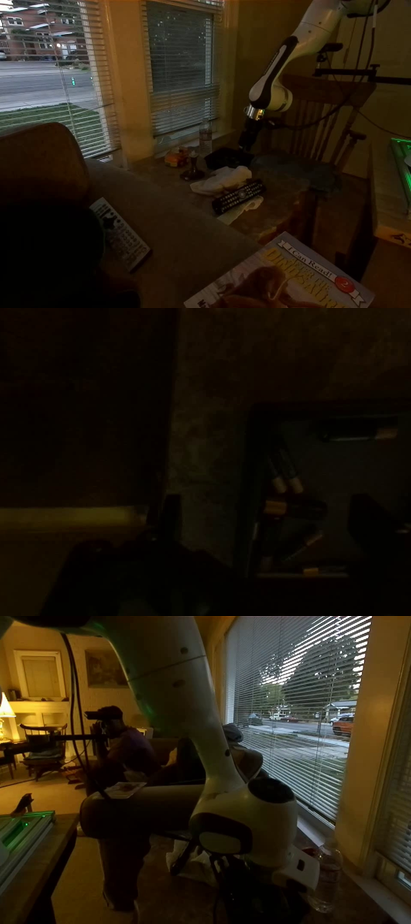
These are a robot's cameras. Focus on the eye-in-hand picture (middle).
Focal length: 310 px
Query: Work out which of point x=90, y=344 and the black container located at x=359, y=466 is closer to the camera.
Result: The black container located at x=359, y=466 is in front.
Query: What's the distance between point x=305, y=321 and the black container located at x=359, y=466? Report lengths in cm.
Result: Looks like 10.6 centimeters.
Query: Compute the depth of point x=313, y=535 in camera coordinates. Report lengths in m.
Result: It's roughly 0.232 meters from the lens.
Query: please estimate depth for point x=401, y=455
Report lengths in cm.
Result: 21.9 centimeters.
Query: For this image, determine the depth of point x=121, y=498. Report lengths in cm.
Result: Roughly 84.4 centimeters.
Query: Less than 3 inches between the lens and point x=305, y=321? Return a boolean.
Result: false
